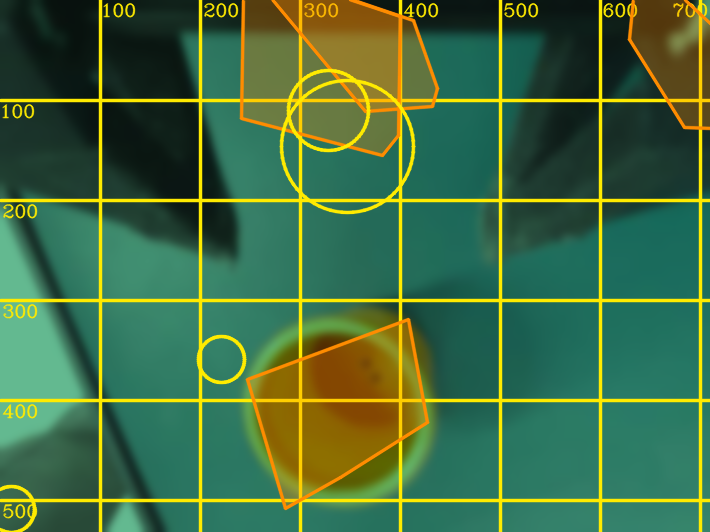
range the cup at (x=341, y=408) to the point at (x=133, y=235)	109 mm.
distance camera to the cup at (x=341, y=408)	275 mm.
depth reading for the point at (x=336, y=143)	265 mm.
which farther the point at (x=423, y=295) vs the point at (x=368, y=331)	The point at (x=423, y=295).
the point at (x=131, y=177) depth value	94 mm.
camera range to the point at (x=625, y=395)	257 mm.
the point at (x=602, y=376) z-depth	257 mm.
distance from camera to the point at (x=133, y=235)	287 mm.
